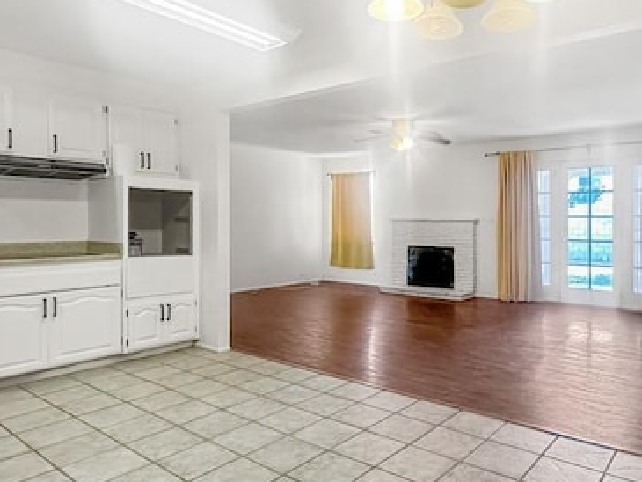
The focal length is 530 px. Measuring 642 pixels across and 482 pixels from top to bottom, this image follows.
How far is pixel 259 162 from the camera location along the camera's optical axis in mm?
9245

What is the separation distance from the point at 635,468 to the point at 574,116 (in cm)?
470

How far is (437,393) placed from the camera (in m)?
3.53

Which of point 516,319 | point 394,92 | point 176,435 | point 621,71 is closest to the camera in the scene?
point 176,435

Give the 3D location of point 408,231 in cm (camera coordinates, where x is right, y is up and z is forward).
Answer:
(150, 14, 874)

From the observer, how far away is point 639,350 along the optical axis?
14.7ft

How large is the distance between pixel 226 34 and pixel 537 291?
5.63 metres

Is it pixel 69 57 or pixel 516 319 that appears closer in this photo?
pixel 69 57

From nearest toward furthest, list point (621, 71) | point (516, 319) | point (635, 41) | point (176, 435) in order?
1. point (176, 435)
2. point (635, 41)
3. point (621, 71)
4. point (516, 319)

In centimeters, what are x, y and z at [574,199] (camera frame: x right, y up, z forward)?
(353, 57, 705)

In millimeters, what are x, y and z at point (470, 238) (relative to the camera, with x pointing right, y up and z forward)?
(2344, 27, 8007)

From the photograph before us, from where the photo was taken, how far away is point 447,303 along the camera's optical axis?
24.8 ft

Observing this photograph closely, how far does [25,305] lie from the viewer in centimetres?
398

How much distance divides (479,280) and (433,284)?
76cm

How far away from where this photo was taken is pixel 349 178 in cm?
974

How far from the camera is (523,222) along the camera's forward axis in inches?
290

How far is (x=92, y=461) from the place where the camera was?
8.72ft

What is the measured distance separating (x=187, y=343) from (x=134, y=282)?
838 mm

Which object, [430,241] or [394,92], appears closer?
[394,92]

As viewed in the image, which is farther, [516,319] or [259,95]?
[516,319]

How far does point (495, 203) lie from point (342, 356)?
439 cm

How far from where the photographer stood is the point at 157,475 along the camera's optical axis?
2476 mm

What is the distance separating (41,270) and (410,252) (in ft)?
19.2
